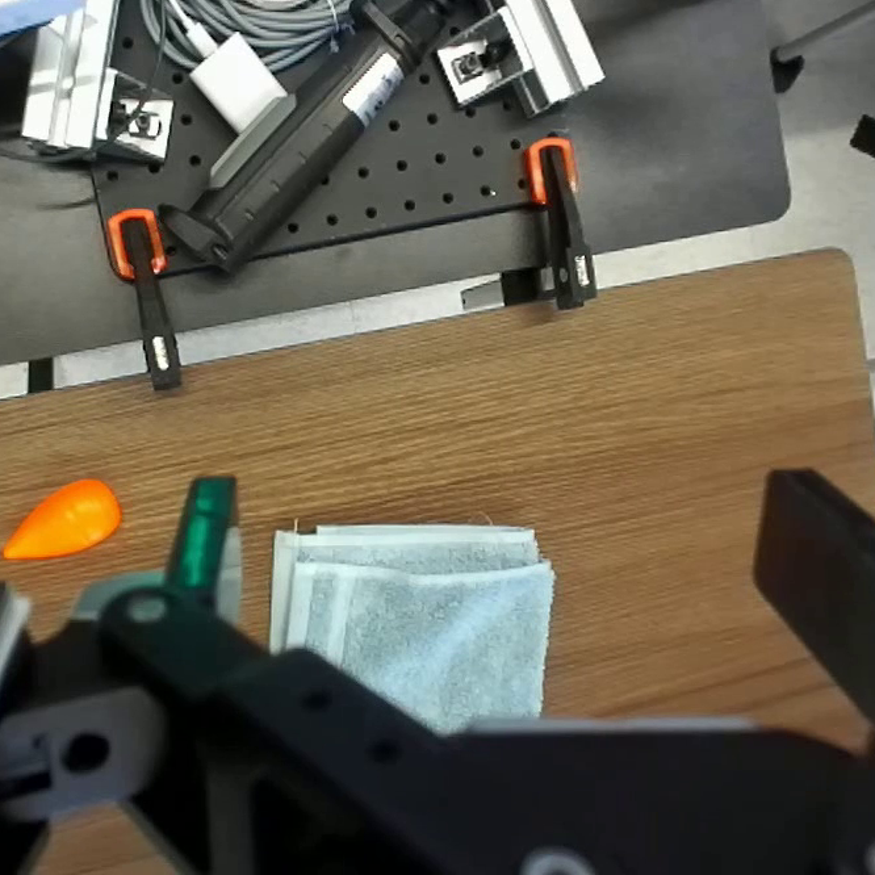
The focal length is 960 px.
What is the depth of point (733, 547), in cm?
67.2
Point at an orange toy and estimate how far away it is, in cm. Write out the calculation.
Pixel: (67, 522)
Edge pixels: (1, 555), (116, 498)
Size in pixels = sqrt((116 - 1)^2 + (555 - 498)^2) = 128 px
Physical size: about 7.7 cm
Distance = focal length * physical size / size in pixels = 960 * 7.7 / 128 = 57.8 cm
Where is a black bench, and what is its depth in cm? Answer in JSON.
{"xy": [672, 141], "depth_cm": 65.5}
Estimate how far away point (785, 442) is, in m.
0.674
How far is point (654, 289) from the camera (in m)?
0.657
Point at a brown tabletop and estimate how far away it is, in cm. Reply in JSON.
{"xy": [685, 390], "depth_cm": 66.3}
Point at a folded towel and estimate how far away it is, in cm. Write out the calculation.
Pixel: (434, 619)
Edge pixels: (269, 627), (548, 627)
Size in pixels = 548 - 269 = 279 px
Physical size: about 18.7 cm
Distance = focal length * physical size / size in pixels = 960 * 18.7 / 279 = 64.3 cm
